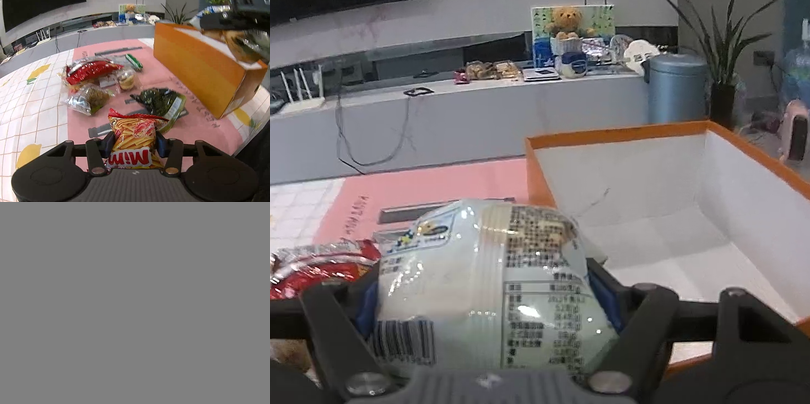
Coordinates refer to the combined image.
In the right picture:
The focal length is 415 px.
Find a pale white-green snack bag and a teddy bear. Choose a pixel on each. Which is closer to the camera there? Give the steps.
Pale white-green snack bag: at (485, 281), depth ≈ 8.7 cm
Teddy bear: at (566, 22), depth ≈ 165.6 cm
Compare the depths: 8.7 < 165.6
Closer: pale white-green snack bag
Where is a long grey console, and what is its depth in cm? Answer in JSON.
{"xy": [397, 122], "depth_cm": 160.3}
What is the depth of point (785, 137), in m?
1.39
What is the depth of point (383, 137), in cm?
162.0
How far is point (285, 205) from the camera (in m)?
0.57
